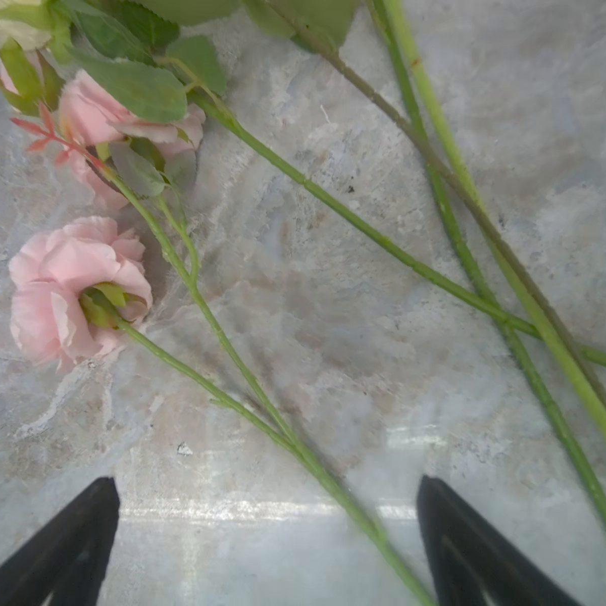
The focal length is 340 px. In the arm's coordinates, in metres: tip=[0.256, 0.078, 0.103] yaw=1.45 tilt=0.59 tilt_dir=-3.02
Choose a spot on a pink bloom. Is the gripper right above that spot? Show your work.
Pink bloom: at (79, 255)
Where the gripper would land: (290, 420)
Offset right in the picture ~ -0.097 m
Offset up in the picture ~ 0.079 m
Picture right, in the arm's axes = (cos(yaw), sin(yaw)) = (cos(1.45), sin(1.45)) = (0.121, 0.993)
Picture up, in the arm's axes = (-sin(yaw), cos(yaw)) = (-0.993, 0.121)
Move = offset right * picture right + offset up * picture up = -0.097 * (0.121, 0.993) + 0.079 * (-0.993, 0.121) = (-0.090, -0.087) m
Goal = tip + move = (0.256, 0.078) + (-0.090, -0.087) = (0.166, -0.009) m
Length of the move = sqrt((-0.090)**2 + (-0.087)**2) = 0.125 m
Lined up (within 0.02 m)? 0.125 >= 0.02, so no
